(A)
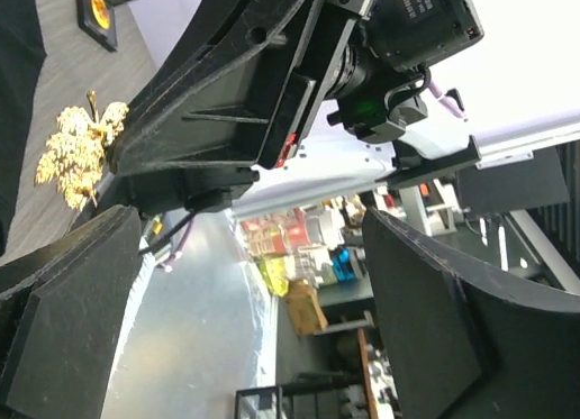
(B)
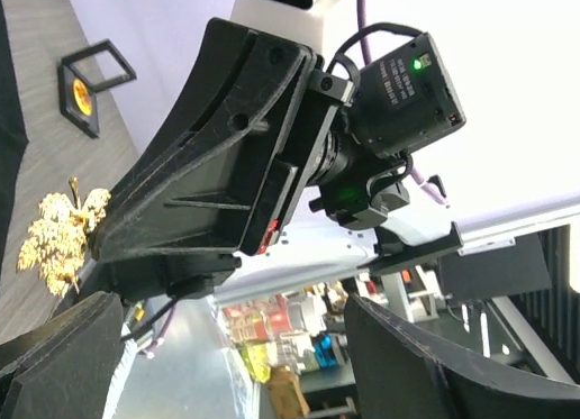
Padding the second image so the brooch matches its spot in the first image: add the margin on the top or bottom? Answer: Bottom
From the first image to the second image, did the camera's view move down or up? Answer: Up
